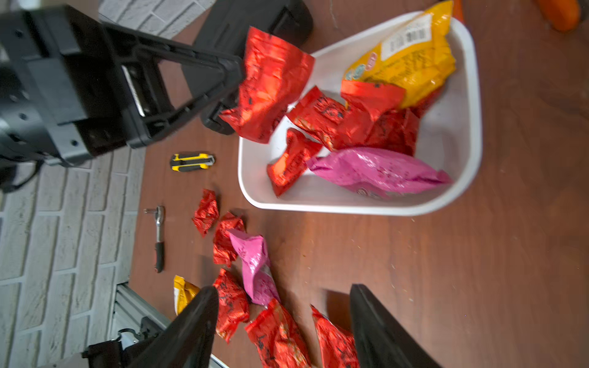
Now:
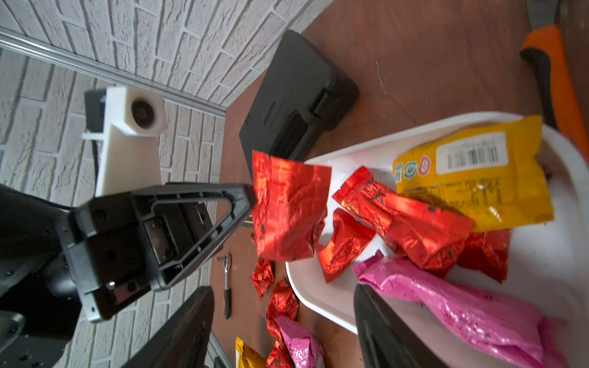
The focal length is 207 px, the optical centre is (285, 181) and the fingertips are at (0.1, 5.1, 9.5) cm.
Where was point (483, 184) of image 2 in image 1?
[414, 56]
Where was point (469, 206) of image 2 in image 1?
[403, 76]
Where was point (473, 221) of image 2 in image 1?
[404, 89]
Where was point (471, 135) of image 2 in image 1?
[408, 23]
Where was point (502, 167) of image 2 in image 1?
[427, 41]
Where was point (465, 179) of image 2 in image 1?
[402, 56]
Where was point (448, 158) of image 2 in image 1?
[391, 44]
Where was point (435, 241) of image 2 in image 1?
[378, 109]
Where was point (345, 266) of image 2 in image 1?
[295, 178]
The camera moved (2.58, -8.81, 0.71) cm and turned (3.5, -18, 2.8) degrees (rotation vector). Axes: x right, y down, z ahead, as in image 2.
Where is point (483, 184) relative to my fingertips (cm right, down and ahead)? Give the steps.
In image 1: (414, 56)
Lens distortion: small
Without the rotation = (414, 56) rotated by (-3.5, 18, -2.8) degrees = (513, 29)
Parallax in y = 29 - 184 = -155 px
Pixels from centre = 29 - 181 = -152 px
Depth = (focal length × move down - pixels from centre × move ahead) / parallax = (207 × (-8.81) - (-152) × 0.71) / (-155) = (-1823.67 - (-107.92)) / (-155) = -1715.75 / (-155) = 11.1 cm
Right of the camera = (x - centre x) × depth / focal length = (483 - 285) × 11.1 / 207 = 10.6 cm
Down from the camera = (y - centre y) × depth / focal length = (184 - 181) × 11.1 / 207 = 0.2 cm
Offset = (right, down, depth) - fingertips = (10.6, 0.2, 11.1) - (0.1, 5.1, 9.5) = (10.5, -4.9, 1.6) cm
Is that point where the fingertips would close? no
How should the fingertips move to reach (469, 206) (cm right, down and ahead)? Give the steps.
In image 1: (403, 76)
Lens distortion: small
Without the rotation = (403, 76) rotated by (-3.5, 18, -2.8) degrees = (498, 57)
Parallax in y = 57 - 206 = -149 px
Pixels from centre = 57 - 181 = -124 px
Depth = (focal length × move down - pixels from centre × move ahead) / parallax = (207 × (-8.81) - (-124) × 0.71) / (-149) = (-1823.67 - (-88.04)) / (-149) = -1735.63 / (-149) = 11.6 cm
Right of the camera = (x - centre x) × depth / focal length = (469 - 285) × 11.6 / 207 = 10.3 cm
Down from the camera = (y - centre y) × depth / focal length = (206 - 181) × 11.6 / 207 = 1.4 cm
Offset = (right, down, depth) - fingertips = (10.3, 1.4, 11.6) - (0.1, 5.1, 9.5) = (10.2, -3.7, 2.1) cm
Is that point where the fingertips would close? no
